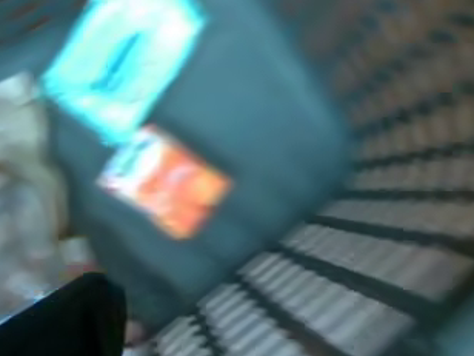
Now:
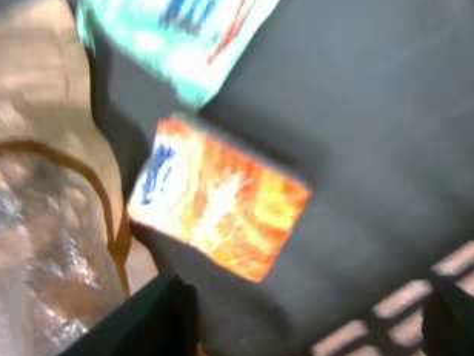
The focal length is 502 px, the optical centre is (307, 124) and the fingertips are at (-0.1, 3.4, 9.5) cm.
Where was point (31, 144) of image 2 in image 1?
[6, 166]
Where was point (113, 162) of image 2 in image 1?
[58, 183]
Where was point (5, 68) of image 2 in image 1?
out of view
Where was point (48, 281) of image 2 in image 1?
[12, 255]
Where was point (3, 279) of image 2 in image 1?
out of view
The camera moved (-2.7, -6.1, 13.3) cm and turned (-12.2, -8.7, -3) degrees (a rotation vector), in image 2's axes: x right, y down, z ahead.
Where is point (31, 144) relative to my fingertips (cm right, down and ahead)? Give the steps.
In image 1: (6, 166)
Lens distortion: small
With the camera's turn undone = (6, 166) rotated by (12.2, 8.7, 3) degrees = (101, 46)
Disparity in y = 46 - 144 = -98 px
Pixels from centre = 46 - 124 = -78 px
Depth = (focal length * move down - pixels from centre * move ahead) / disparity = (502 * (-6.1) - (-78) * 13.3) / (-98) = (-3062.2 - (-1037.4)) / (-98) = -2024.8 / (-98) = 20.7 cm
Right of the camera = (x - centre x) * depth / focal length = (31 - 307) * 20.7 / 502 = -11.4 cm
Down from the camera = (y - centre y) * depth / focal length = (144 - 124) * 20.7 / 502 = 0.8 cm
Offset = (right, down, depth) - fingertips = (-11.4, 0.8, 20.7) - (-0.1, 3.4, 9.5) = (-11.3, -2.6, 11.2) cm
Is that point where the fingertips would close? no
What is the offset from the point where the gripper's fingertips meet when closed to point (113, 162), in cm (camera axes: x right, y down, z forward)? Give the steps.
In image 1: (58, 183)
Lens distortion: small
With the camera's turn undone = (58, 183) rotated by (12.2, 8.7, 3) degrees = (147, 65)
Disparity in y = 65 - 162 = -97 px
Pixels from centre = 65 - 124 = -59 px
Depth = (focal length * move down - pixels from centre * move ahead) / disparity = (502 * (-6.1) - (-59) * 13.3) / (-97) = (-3062.2 - (-784.7)) / (-97) = -2277.5 / (-97) = 23.5 cm
Right of the camera = (x - centre x) * depth / focal length = (113 - 307) * 23.5 / 502 = -9.1 cm
Down from the camera = (y - centre y) * depth / focal length = (162 - 124) * 23.5 / 502 = 1.8 cm
Offset = (right, down, depth) - fingertips = (-9.1, 1.8, 23.5) - (-0.1, 3.4, 9.5) = (-9.0, -1.6, 14.0) cm
Is that point where the fingertips would close? no
